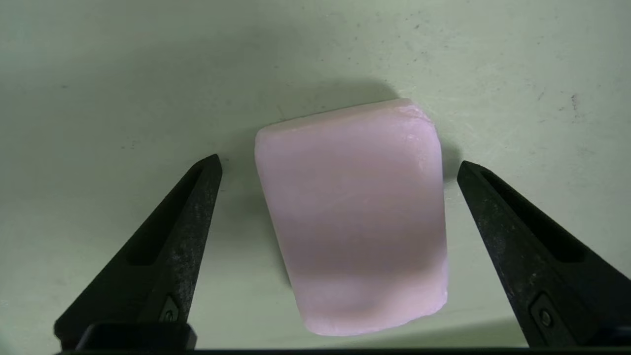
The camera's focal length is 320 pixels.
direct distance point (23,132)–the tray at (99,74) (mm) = 39
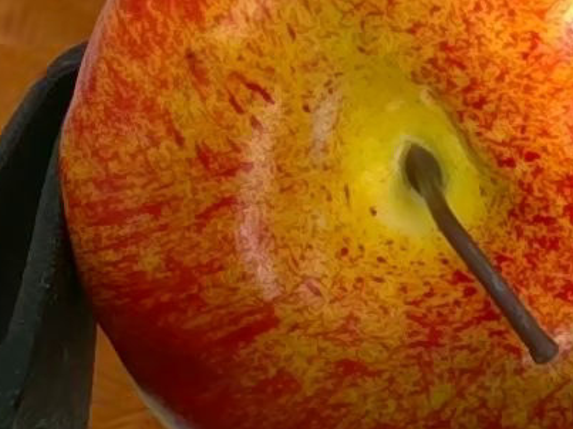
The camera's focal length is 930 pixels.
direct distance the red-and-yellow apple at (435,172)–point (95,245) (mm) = 31
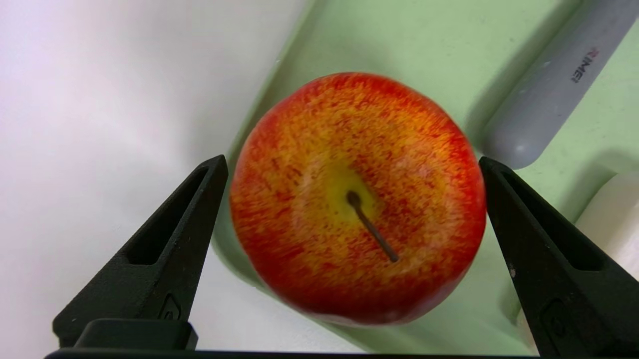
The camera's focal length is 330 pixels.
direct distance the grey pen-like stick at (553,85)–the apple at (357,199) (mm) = 94
